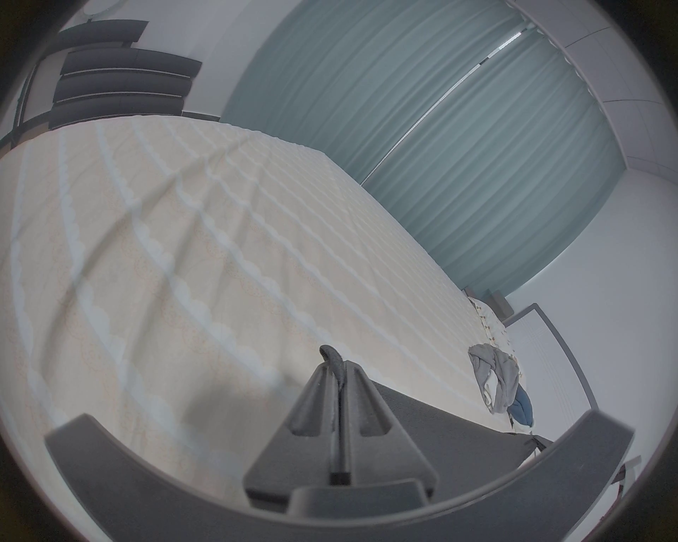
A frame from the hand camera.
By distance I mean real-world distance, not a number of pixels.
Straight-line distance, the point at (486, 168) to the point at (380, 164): 83.0 centimetres.
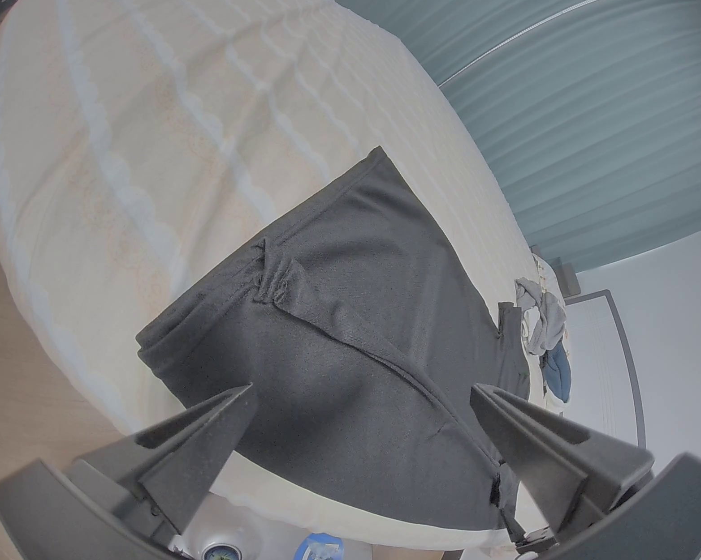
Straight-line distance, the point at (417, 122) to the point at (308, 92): 31.5 centimetres.
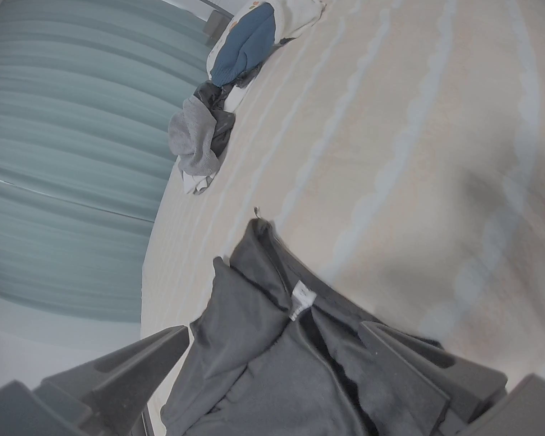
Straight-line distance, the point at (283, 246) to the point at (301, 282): 4.4 centimetres.
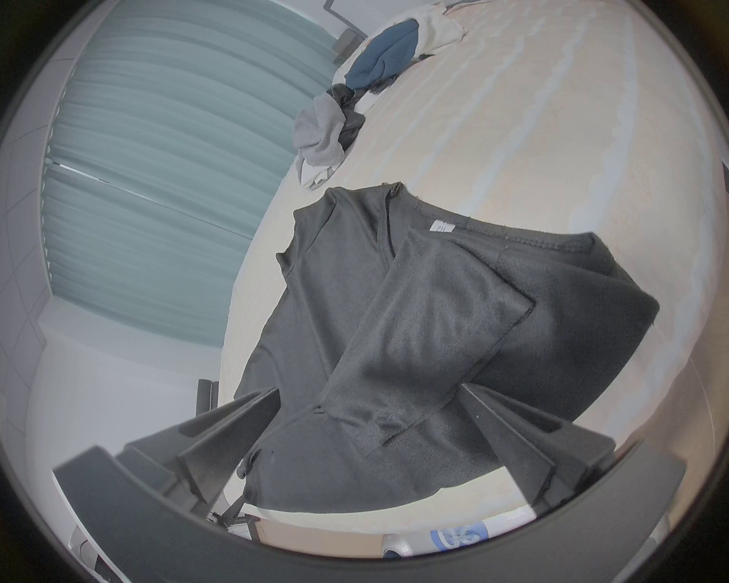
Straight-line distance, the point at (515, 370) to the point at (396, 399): 7.0 centimetres.
